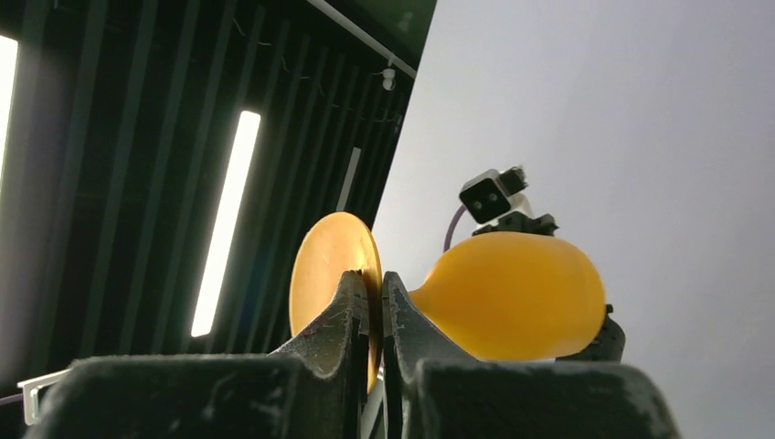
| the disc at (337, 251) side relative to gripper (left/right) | left |
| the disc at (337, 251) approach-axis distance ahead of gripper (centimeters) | 2 |
